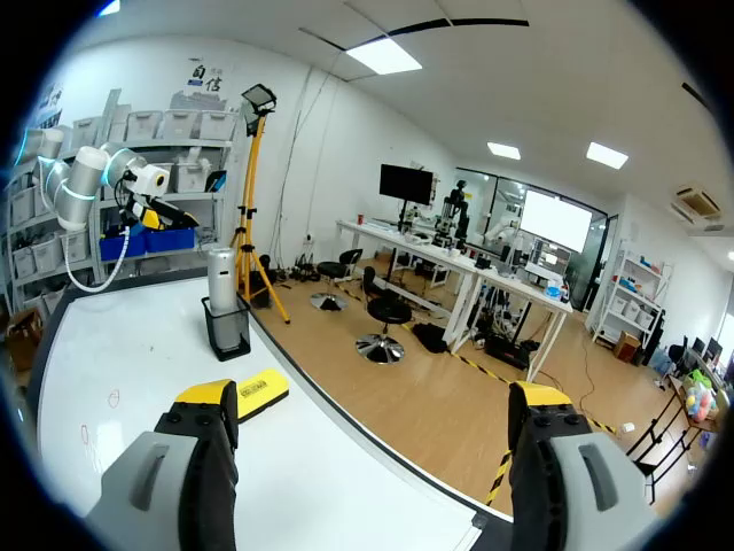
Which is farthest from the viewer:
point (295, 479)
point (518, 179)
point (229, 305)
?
point (518, 179)

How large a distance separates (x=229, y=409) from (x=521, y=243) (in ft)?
9.607

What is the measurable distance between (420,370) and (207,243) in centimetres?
195.1

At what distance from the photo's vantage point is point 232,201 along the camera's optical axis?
206.1cm

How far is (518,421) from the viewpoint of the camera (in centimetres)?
6.8

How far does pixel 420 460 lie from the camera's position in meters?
0.937

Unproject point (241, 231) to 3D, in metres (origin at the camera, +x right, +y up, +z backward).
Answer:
(-1.173, 0.443, -1.899)

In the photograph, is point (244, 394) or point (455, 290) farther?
point (455, 290)

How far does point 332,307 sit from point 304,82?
263.7cm

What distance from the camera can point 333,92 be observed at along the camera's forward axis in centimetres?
238.0

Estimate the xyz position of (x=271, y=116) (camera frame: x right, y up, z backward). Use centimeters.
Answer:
(-110.2, 177.9, -200.4)

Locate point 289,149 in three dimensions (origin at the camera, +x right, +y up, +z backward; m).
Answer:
(-0.951, 1.493, -2.349)

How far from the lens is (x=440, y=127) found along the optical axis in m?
3.609

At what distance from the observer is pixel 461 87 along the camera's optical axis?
81.47 inches

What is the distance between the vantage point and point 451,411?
50.40 inches

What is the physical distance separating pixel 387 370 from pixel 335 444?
1380 mm

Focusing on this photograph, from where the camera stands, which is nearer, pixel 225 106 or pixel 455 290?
pixel 225 106

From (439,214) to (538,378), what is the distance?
4.155 m

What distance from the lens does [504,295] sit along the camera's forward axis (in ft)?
8.514

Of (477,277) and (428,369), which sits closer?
(428,369)

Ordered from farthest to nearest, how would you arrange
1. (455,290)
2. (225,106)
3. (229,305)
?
(455,290), (225,106), (229,305)

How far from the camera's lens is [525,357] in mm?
1869

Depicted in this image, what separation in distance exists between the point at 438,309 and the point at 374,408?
1.338 metres
